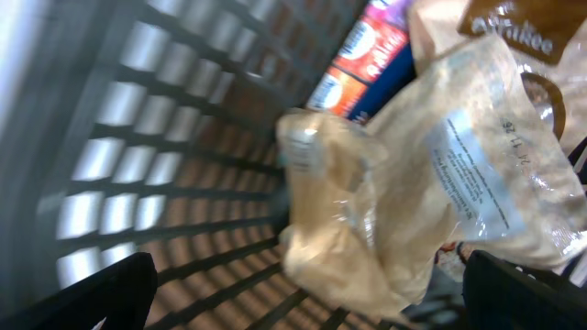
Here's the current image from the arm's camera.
viewer distance to the tan bag at (404, 211)	0.208 meters.
range delta the point at (453, 300) minus the point at (542, 274)	0.076 meters.
the point at (264, 33) depth (from camera)	0.234 meters.
distance camera to the point at (397, 313)	0.225 meters.
measured distance the tan bag at (404, 211) to the point at (542, 274)	0.088 meters.
depth to the point at (382, 204)	0.223 meters.
